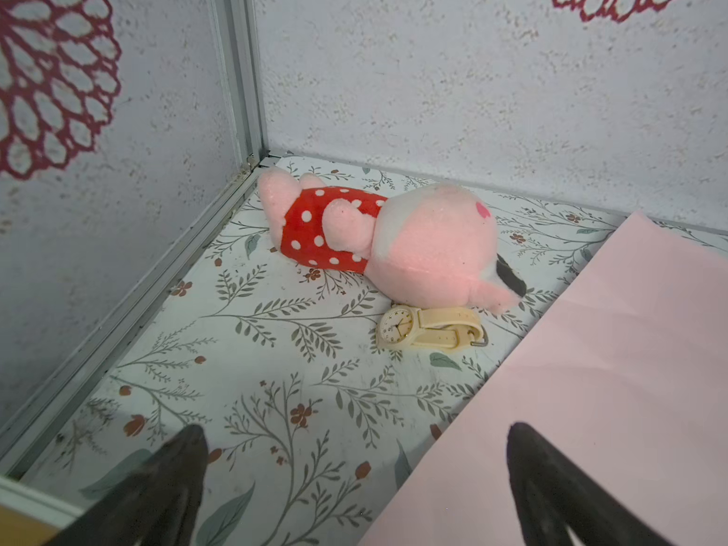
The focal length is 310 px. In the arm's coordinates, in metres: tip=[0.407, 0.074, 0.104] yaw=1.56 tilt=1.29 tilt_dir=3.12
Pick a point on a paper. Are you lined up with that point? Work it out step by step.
Paper: at (674, 370)
Going straight down, the gripper lands at: (348, 520)
Error right in the image ≈ 0.247 m
Error up in the image ≈ 0.086 m
Image right, in the arm's axes = (cos(yaw), sin(yaw)) = (cos(1.56), sin(1.56)) = (0.011, 1.000)
Image up, in the arm's axes = (-sin(yaw), cos(yaw)) = (-1.000, 0.011)
Move = error right × image right + error up × image up = 0.247 × (0.011, 1.000) + 0.086 × (-1.000, 0.011) = (-0.083, 0.248) m
New position = tip + move = (0.407, 0.074) + (-0.083, 0.248) = (0.324, 0.322) m
Length of the move = √((-0.083)² + 0.248²) = 0.262 m
Lined up (within 0.02 m)? 0.262 ≥ 0.02, so no
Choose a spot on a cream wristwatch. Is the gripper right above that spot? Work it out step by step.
Cream wristwatch: at (410, 327)
Going straight down, the gripper lands at: (348, 520)
Error right in the image ≈ 0.041 m
Error up in the image ≈ 0.098 m
Image right, in the arm's axes = (cos(yaw), sin(yaw)) = (cos(1.56), sin(1.56)) = (0.011, 1.000)
Image up, in the arm's axes = (-sin(yaw), cos(yaw)) = (-1.000, 0.011)
Move = error right × image right + error up × image up = 0.041 × (0.011, 1.000) + 0.098 × (-1.000, 0.011) = (-0.098, 0.042) m
New position = tip + move = (0.407, 0.074) + (-0.098, 0.042) = (0.309, 0.116) m
Length of the move = √((-0.098)² + 0.042²) = 0.107 m
Lined up (within 0.02 m)? 0.107 ≥ 0.02, so no
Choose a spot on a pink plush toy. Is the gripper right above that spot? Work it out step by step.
Pink plush toy: at (420, 239)
Going straight down, the gripper lands at: (348, 520)
Error right in the image ≈ 0.041 m
Error up in the image ≈ 0.120 m
Image right, in the arm's axes = (cos(yaw), sin(yaw)) = (cos(1.56), sin(1.56)) = (0.011, 1.000)
Image up, in the arm's axes = (-sin(yaw), cos(yaw)) = (-1.000, 0.011)
Move = error right × image right + error up × image up = 0.041 × (0.011, 1.000) + 0.120 × (-1.000, 0.011) = (-0.120, 0.042) m
New position = tip + move = (0.407, 0.074) + (-0.120, 0.042) = (0.287, 0.116) m
Length of the move = √((-0.120)² + 0.042²) = 0.127 m
Lined up (within 0.02 m)? 0.127 ≥ 0.02, so no
